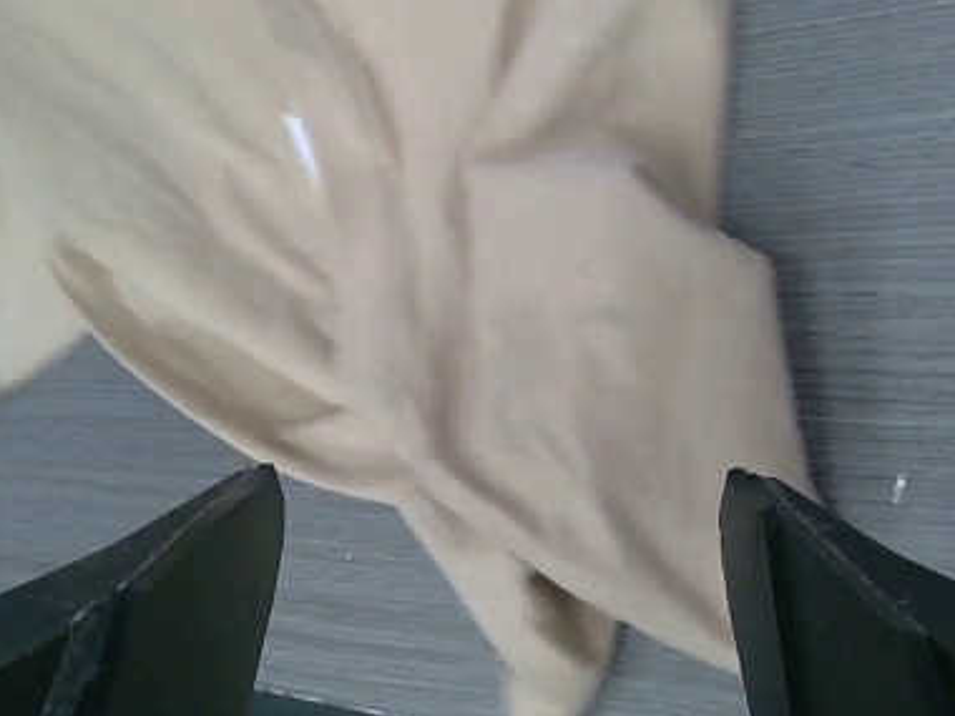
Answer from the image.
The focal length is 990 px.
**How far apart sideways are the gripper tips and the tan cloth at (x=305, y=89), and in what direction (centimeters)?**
left 7.5 centimeters

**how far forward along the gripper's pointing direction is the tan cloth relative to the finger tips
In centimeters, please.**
22.4 centimeters

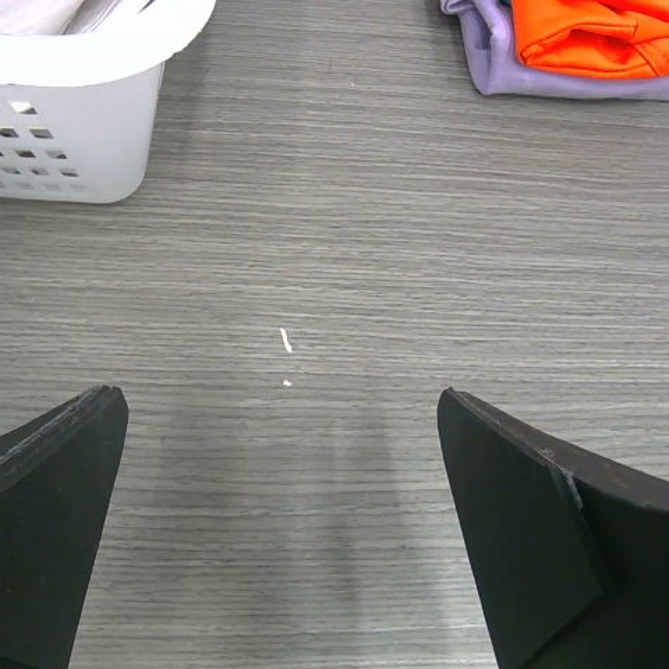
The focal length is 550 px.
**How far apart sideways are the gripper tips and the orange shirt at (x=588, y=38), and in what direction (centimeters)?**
right 14.0 centimeters

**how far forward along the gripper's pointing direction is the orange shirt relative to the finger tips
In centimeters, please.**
18.2 centimeters

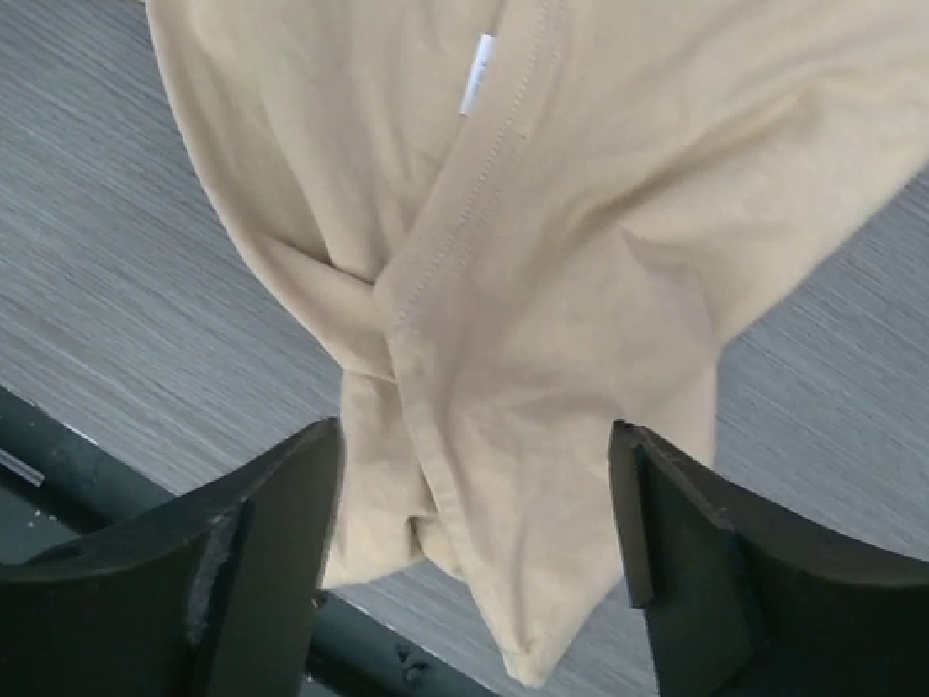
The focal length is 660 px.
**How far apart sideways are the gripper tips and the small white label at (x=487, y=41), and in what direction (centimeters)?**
right 0.2 centimeters

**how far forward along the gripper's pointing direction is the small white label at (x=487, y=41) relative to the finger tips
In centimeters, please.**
17.1 centimeters

